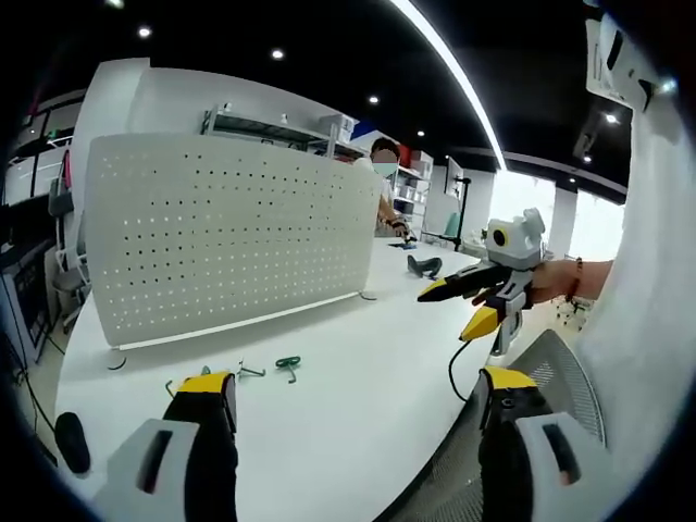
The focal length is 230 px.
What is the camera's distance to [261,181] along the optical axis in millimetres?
391

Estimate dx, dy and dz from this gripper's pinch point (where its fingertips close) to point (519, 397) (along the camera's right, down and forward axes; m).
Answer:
(0.073, 0.005, -0.058)

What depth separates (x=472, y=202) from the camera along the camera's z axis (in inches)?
193.14

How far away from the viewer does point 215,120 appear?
163.7 cm

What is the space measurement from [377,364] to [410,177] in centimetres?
478.8

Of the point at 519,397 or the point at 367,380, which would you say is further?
the point at 367,380

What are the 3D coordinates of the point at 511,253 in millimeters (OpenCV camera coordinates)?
(206, -17, 248)

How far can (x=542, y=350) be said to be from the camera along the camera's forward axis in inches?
10.11

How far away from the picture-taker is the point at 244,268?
0.421 m

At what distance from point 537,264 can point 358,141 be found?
405.1 centimetres

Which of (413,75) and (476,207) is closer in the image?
(413,75)

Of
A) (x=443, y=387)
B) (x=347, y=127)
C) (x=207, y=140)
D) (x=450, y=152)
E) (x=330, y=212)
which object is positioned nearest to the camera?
(x=207, y=140)

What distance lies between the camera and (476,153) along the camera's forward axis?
14.409 ft

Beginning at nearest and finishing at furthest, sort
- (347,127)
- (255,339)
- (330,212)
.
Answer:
(255,339), (330,212), (347,127)

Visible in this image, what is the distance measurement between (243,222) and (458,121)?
176.81 inches

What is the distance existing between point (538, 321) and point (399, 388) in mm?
3409

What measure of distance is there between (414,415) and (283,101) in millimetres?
3447

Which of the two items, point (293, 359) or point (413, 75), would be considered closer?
point (293, 359)

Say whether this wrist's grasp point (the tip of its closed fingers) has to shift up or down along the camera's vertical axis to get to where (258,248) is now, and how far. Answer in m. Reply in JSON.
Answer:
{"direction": "up", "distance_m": 0.087}

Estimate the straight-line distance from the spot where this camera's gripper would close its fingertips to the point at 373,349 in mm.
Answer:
346

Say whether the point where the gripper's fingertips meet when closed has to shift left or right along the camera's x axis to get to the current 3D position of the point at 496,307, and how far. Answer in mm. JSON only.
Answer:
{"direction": "right", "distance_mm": 160}

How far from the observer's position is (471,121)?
314.5 centimetres

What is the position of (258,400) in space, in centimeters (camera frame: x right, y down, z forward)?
(-13.6, 19.2, 26.9)

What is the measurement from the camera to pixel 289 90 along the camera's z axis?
95.10 inches

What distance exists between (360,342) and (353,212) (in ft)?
1.090

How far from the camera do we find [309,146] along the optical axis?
9.672 feet

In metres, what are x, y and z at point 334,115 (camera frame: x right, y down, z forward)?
(-0.257, -2.051, 2.640)
